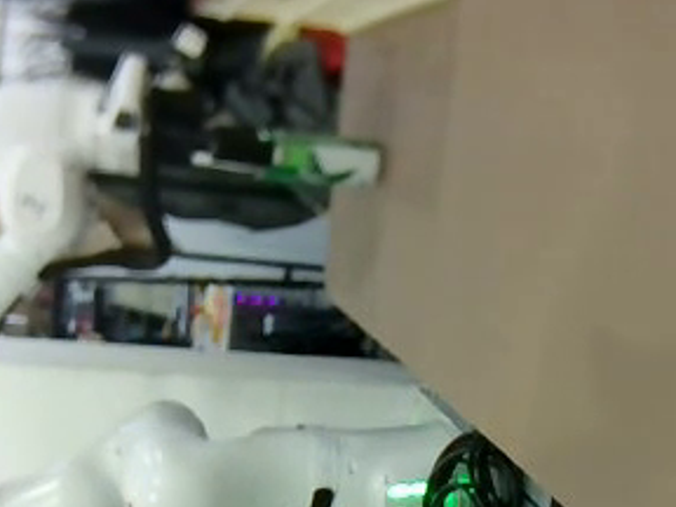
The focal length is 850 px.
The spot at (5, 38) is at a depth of 2.02 meters.
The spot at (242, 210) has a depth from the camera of 1.71 meters.
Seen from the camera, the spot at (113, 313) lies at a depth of 2.43 meters.
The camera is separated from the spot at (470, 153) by 0.72 meters.
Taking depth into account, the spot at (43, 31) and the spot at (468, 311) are 1.42 meters apart.
